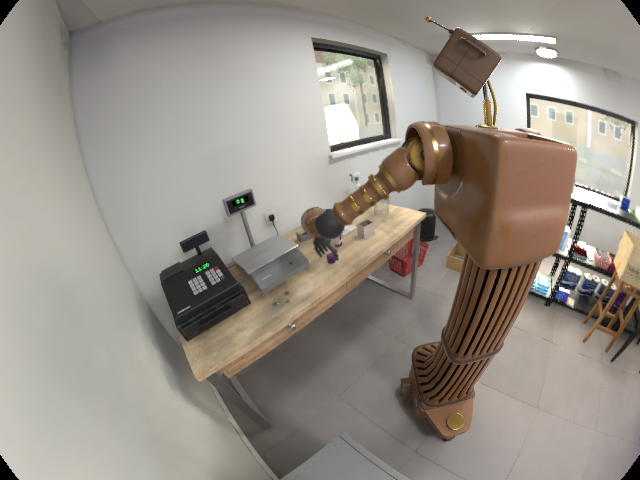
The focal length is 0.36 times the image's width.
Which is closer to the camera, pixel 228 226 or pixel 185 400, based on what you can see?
pixel 185 400

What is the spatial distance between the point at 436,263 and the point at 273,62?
7.937 ft

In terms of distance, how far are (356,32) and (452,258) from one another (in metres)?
2.404

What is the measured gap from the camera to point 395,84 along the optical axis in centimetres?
201.2

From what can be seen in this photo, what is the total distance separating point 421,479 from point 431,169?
151.8 centimetres

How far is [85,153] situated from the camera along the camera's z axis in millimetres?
657

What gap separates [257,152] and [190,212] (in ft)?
1.772

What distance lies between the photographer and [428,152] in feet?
1.721

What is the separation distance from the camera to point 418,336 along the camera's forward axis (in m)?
1.603

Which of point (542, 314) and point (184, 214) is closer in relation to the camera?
point (184, 214)

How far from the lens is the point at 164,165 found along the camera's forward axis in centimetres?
98.0

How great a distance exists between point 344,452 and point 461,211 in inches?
28.09

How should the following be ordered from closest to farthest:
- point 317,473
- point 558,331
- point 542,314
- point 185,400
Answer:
point 317,473 < point 185,400 < point 558,331 < point 542,314

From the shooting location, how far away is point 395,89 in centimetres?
203.2

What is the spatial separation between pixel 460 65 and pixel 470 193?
0.369 meters

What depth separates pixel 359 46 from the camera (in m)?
1.564

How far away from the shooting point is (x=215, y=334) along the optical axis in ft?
2.872

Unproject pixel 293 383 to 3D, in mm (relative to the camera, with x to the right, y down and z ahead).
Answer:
(-189, 1025, 1433)

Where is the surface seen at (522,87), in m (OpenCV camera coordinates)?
(2.554, -1.924, 1.661)

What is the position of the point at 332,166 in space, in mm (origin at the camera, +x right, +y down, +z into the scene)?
(98, -577, 1761)

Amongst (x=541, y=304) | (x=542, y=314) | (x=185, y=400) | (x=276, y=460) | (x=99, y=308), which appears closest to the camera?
(x=99, y=308)

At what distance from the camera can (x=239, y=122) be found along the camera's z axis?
1185mm

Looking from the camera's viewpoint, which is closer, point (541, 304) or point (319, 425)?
point (319, 425)
